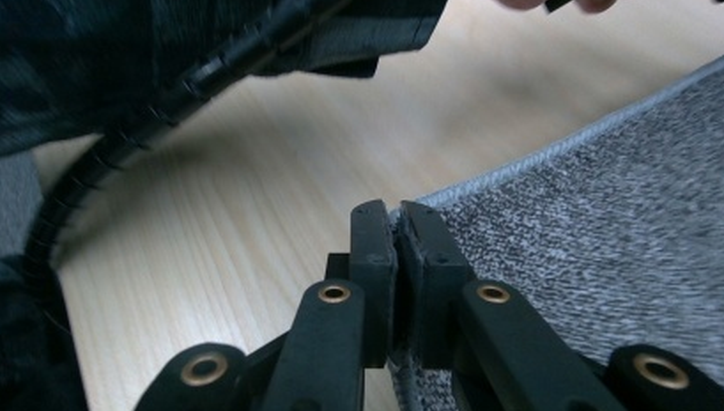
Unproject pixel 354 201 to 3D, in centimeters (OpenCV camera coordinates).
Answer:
(-0.3, -0.2, 17.5)

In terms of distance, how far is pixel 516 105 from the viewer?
211 millimetres

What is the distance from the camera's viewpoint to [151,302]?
5.81 inches

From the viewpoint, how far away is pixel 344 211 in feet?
0.563

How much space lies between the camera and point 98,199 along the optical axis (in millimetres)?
173

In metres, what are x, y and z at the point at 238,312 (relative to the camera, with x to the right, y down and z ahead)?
(-0.047, 0.041, 0.146)

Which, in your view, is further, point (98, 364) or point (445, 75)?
point (445, 75)

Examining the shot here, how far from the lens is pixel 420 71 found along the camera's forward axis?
22.5 centimetres

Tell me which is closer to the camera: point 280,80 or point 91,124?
point 91,124

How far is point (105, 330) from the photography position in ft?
0.464

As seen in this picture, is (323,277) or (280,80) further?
(280,80)

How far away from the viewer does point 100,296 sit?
148 mm

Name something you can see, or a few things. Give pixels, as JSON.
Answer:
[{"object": "sleeve", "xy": [91, 55]}, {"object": "cable", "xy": [117, 155]}]

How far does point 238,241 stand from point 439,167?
99 millimetres

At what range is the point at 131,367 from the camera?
0.135 metres

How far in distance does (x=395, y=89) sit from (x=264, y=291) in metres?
0.132

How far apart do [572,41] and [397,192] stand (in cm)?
16.5
